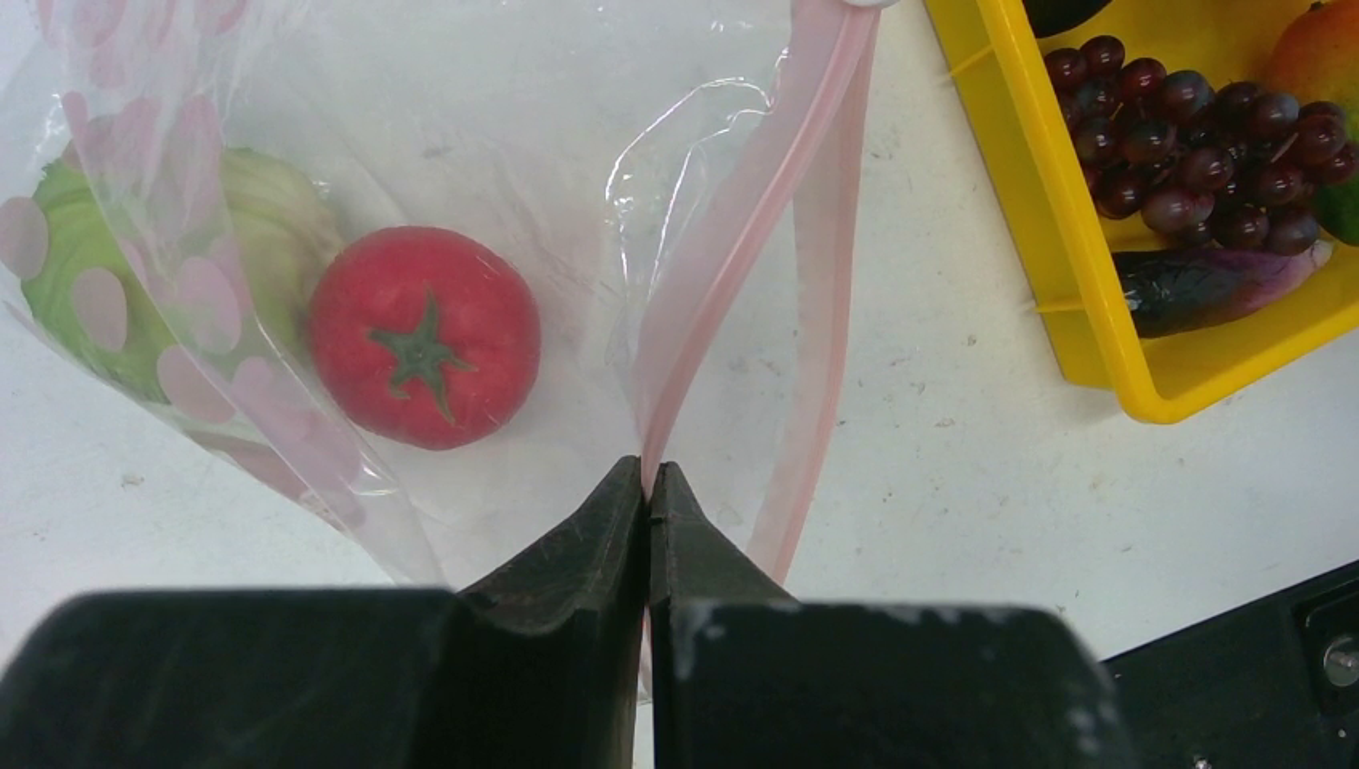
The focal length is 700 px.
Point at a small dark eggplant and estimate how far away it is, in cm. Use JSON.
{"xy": [1202, 277], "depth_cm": 32.7}
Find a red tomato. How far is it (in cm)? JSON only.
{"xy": [420, 335], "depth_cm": 22.7}
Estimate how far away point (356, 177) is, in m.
0.30
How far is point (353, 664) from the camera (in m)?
0.03
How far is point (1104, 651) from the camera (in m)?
0.38
